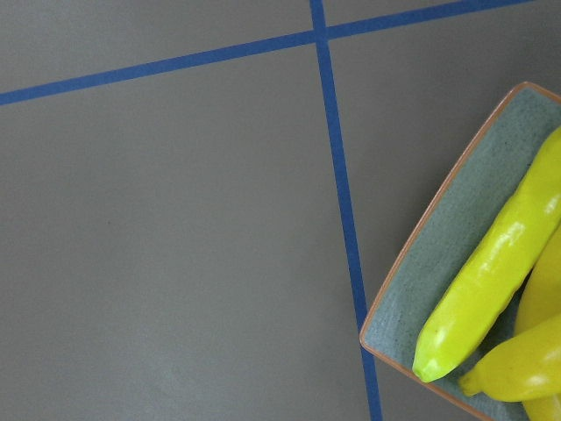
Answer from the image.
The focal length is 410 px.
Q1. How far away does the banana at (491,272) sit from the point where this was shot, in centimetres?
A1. approximately 27.2 centimetres

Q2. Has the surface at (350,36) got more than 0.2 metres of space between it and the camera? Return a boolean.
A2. true

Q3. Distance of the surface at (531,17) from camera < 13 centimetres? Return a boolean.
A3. false

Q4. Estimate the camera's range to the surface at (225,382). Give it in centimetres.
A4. approximately 37.1 centimetres

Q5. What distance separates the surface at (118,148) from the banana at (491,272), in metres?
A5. approximately 0.310 metres

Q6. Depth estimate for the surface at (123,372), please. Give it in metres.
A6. approximately 0.381 metres

